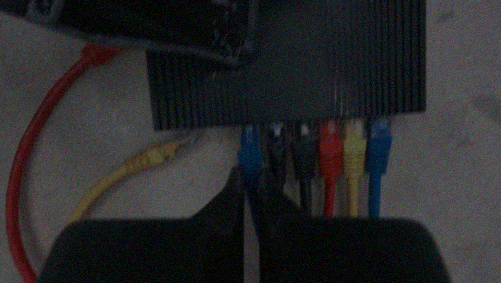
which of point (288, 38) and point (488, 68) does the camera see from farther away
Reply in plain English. Point (488, 68) is more distant.
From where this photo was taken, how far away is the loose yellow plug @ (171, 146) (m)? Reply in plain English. About 0.146 m.
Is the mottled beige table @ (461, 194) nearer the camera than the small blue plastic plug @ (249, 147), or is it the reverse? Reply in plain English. That's the small blue plastic plug.
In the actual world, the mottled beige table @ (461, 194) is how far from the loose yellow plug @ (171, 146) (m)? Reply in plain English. Best guess: 0.186 m.
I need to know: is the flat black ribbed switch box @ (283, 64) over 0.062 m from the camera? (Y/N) Y.
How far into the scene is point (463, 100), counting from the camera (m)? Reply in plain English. Around 0.159 m.
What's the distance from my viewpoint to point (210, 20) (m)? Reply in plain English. Close to 0.092 m.
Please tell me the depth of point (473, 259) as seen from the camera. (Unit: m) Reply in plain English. I'd say 0.171 m.
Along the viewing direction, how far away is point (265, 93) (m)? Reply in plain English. The depth is 0.128 m.
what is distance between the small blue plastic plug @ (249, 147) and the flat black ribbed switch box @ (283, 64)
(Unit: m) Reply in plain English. About 0.045 m, straight-line.
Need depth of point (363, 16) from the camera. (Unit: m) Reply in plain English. Estimated at 0.123 m.
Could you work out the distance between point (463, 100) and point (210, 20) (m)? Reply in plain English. About 0.162 m apart.
